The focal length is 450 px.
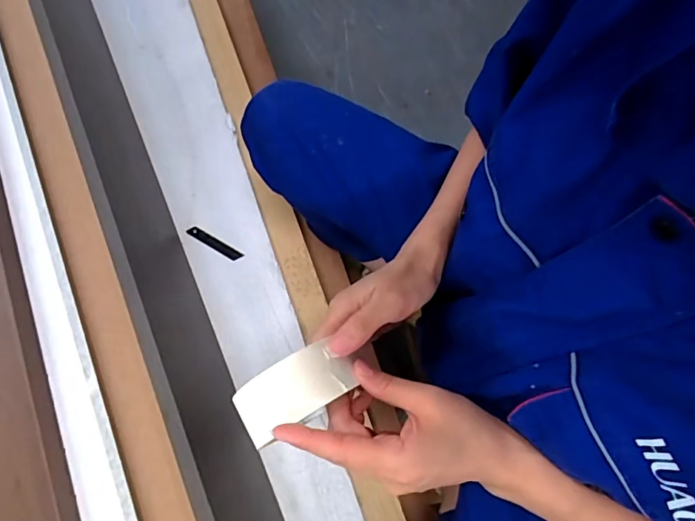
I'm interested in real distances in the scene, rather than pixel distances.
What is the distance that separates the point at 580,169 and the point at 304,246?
20.55 inches

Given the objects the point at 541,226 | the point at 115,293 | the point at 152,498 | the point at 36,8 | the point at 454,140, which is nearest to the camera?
the point at 541,226

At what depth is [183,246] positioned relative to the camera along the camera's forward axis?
72.6 cm

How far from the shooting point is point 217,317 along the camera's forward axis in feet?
2.262

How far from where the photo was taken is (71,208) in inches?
17.25

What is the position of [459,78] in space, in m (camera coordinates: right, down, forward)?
(0.259, -0.422, 1.055)

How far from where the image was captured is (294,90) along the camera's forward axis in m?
0.574

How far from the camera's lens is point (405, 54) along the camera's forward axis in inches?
41.41

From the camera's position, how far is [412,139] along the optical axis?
0.553 m

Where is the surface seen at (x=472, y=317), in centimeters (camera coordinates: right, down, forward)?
(9.2, 4.2, 33.5)

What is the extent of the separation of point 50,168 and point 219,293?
0.999ft

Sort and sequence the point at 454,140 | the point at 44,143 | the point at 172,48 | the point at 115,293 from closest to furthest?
the point at 115,293 < the point at 44,143 < the point at 172,48 < the point at 454,140

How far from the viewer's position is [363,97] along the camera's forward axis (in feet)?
3.321

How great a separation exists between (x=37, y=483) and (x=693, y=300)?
74.2 cm

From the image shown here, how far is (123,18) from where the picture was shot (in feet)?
2.655

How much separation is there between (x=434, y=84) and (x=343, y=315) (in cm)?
85.8

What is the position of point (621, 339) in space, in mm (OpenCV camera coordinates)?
(159, 46, 264)

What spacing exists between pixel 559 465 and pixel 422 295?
14.1 cm

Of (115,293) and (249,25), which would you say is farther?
(249,25)

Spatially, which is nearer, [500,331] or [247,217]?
[500,331]

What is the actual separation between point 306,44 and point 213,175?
18.10 inches

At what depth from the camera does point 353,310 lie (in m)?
0.330

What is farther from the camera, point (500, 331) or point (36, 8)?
point (36, 8)
